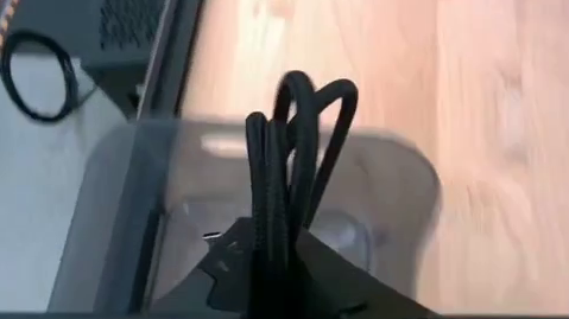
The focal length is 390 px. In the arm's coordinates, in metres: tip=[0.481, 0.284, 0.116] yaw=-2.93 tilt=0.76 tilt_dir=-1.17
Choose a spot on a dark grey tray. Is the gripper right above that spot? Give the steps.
Dark grey tray: pixel (125, 195)
Where the gripper would land: (264, 241)
Gap right in the picture: about -0.064 m
Gap up in the picture: about 0.033 m
Picture right, in the arm's axes = (cos(yaw), sin(yaw)) = (cos(-2.93), sin(-2.93)) = (-0.978, -0.210)
Picture up, in the arm's axes = (-sin(yaw), cos(yaw)) = (0.210, -0.978)
Move = gap right * picture right + gap up * picture up = -0.064 * (-0.978, -0.210) + 0.033 * (0.210, -0.978) = (0.070, -0.019) m
Target = tip + move = (0.481, 0.284) + (0.070, -0.019) = (0.551, 0.265) m
Length of the move = sqrt(0.070^2 + (-0.019)^2) = 0.073 m
Lined up (within 0.02 m)? 0.073 >= 0.02, so no
